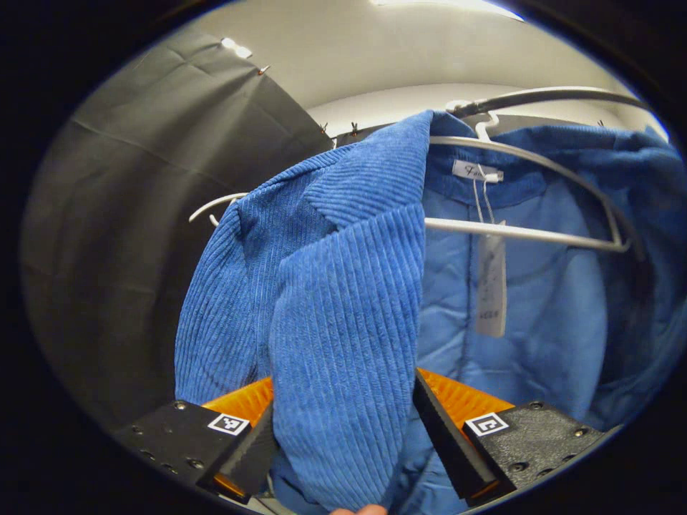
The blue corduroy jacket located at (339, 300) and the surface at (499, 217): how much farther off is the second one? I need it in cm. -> 6.0 cm
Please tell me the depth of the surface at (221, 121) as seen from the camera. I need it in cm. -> 52.6 cm
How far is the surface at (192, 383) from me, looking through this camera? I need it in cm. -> 10.8 cm
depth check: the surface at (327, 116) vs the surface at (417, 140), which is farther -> The surface at (327, 116)
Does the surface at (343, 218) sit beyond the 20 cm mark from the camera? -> No
